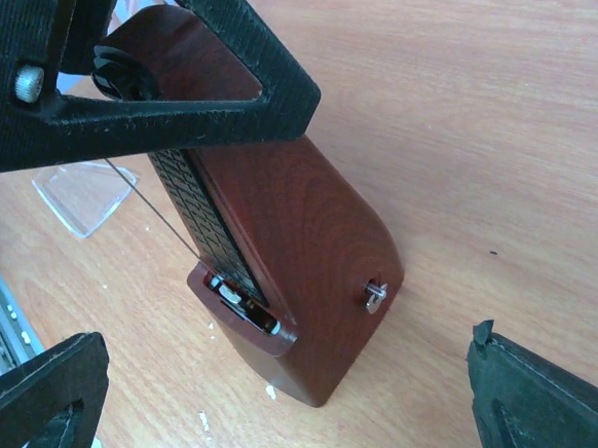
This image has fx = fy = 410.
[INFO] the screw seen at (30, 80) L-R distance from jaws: Left by 1.9 in.
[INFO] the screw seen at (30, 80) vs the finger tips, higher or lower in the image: Higher.
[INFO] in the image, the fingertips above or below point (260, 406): Above.
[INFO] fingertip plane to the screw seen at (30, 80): 0.2 in.
